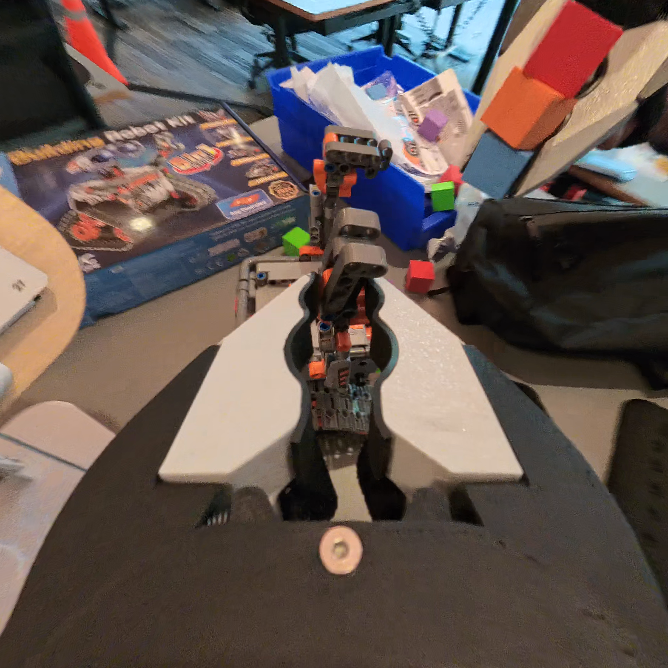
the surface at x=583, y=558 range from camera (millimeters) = 53
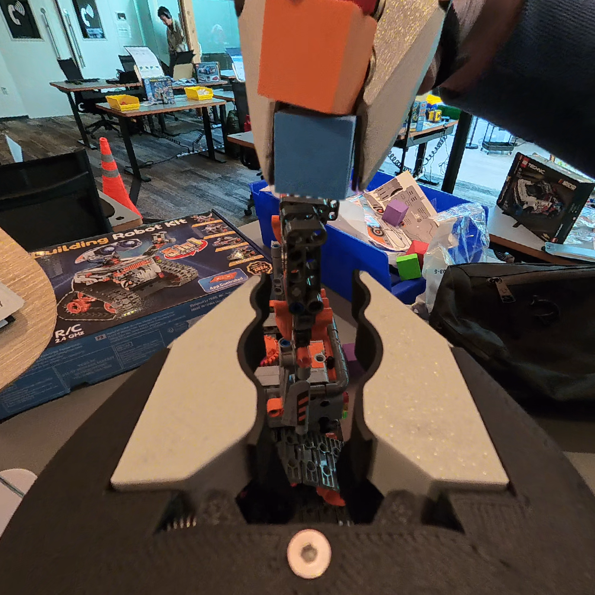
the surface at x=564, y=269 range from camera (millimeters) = 380
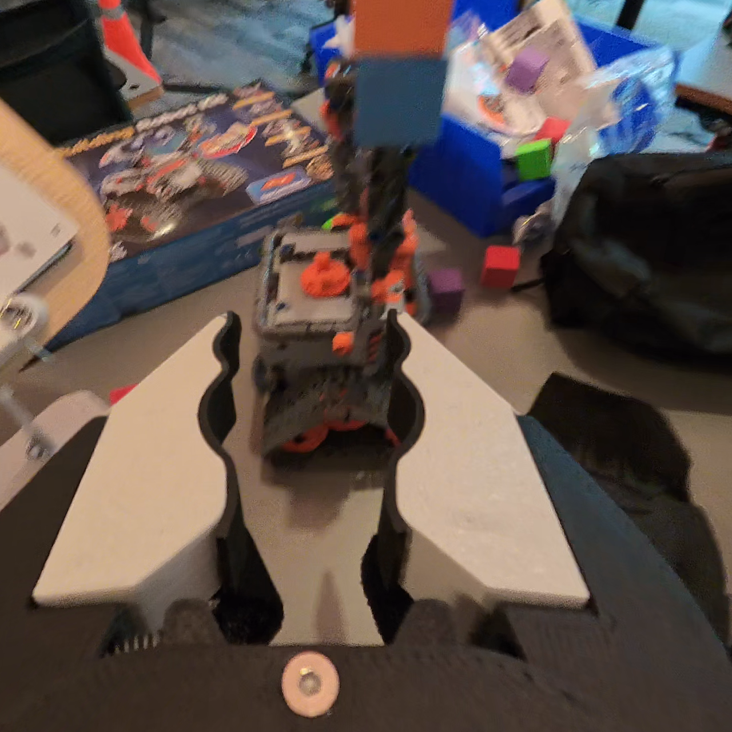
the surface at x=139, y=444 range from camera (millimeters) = 81
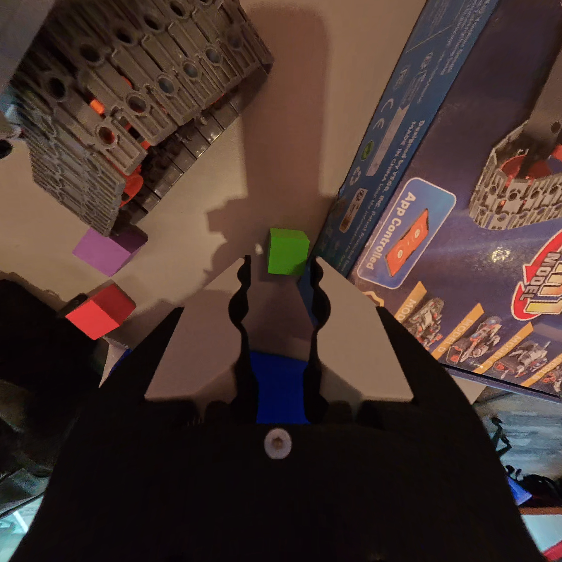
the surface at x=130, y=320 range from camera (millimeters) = 198
